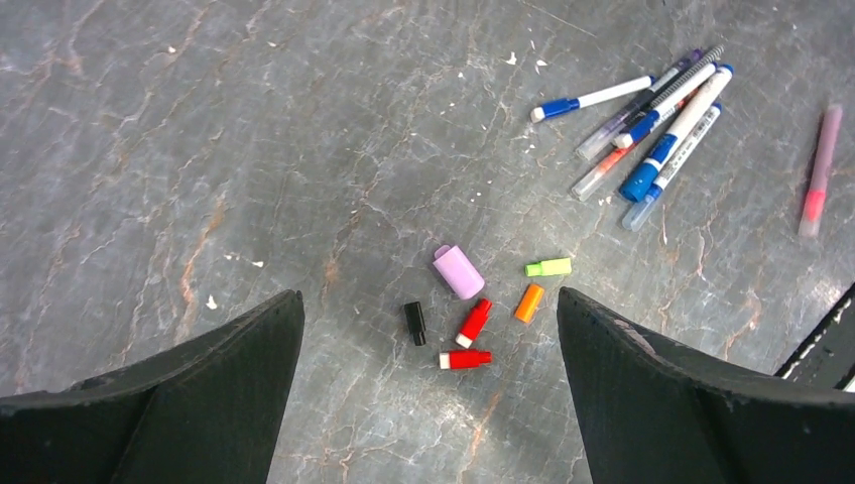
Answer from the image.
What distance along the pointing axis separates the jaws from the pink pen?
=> 20.0 cm
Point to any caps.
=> 458,273
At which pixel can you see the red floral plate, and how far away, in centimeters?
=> not visible
